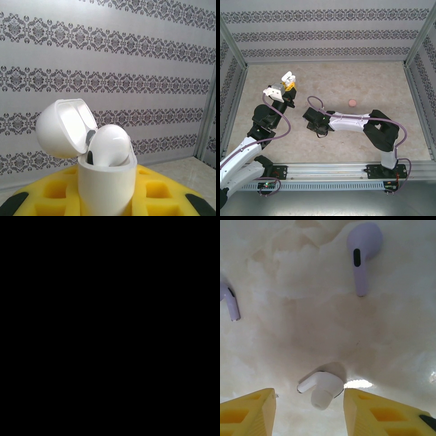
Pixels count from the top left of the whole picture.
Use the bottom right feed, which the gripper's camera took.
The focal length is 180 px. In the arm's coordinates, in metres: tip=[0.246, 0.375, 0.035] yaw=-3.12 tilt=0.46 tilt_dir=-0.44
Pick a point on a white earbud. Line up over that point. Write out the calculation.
White earbud: at (322, 388)
Going straight down, the gripper lands at: (322, 379)
Error right in the image ≈ 0.001 m
Error up in the image ≈ -0.004 m
Image right, in the arm's axes = (cos(yaw), sin(yaw)) = (cos(-3.12), sin(-3.12)) = (-1.000, -0.022)
Image up, in the arm's axes = (-sin(yaw), cos(yaw)) = (0.022, -1.000)
Move = error right · image right + error up · image up = 0.001 · (-1.000, -0.022) + (-0.004) · (0.022, -1.000) = (-0.001, 0.004) m
Target = tip + move = (0.246, 0.375) + (-0.001, 0.004) = (0.245, 0.379) m
Length of the move = √((-0.001)² + 0.004²) = 0.004 m
Lined up before the move (within 0.02 m)? 0.004 < 0.02, so yes
